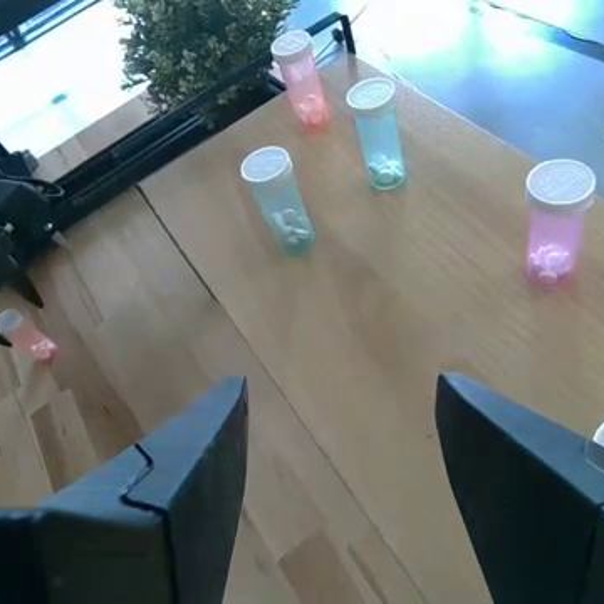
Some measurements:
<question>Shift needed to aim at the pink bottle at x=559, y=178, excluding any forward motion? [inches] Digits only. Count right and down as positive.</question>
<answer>+3.8, -1.0</answer>
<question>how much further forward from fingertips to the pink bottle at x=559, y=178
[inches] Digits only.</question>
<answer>5.2</answer>
